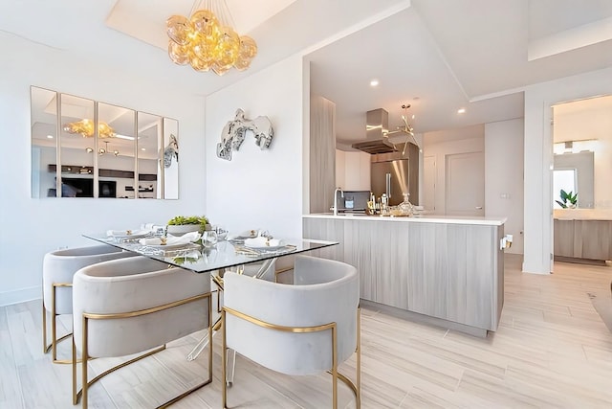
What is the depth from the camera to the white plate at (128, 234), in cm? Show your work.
Edges: (106, 234), (150, 234)
Real size across the view ≈ 36.5 cm
Size in pixels = 150 - 106 = 44 px
Focal length ≈ 270 px
Distance = focal length * real size / size in pixels = 270 * 36.5 / 44 = 224.0 cm
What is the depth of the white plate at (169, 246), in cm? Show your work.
Edges: (145, 248), (193, 245)
Real size across the view ≈ 30.1 cm
Size in pixels = sqrt((193 - 145)^2 + (248 - 245)^2) = 48 px
Distance = focal length * real size / size in pixels = 270 * 30.1 / 48 = 169.3 cm
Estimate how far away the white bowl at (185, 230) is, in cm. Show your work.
Edges: (166, 231), (200, 229)
Real size across the view ≈ 26.1 cm
Size in pixels = sqrt((200 - 166)^2 + (231 - 229)^2) = 34 px
Distance = focal length * real size / size in pixels = 270 * 26.1 / 34 = 207.3 cm
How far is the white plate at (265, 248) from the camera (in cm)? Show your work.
Edges: (244, 247), (286, 246)
Real size across the view ≈ 26.5 cm
Size in pixels = sqrt((286 - 244)^2 + (247 - 246)^2) = 42 px
Distance = focal length * real size / size in pixels = 270 * 26.5 / 42 = 170.4 cm
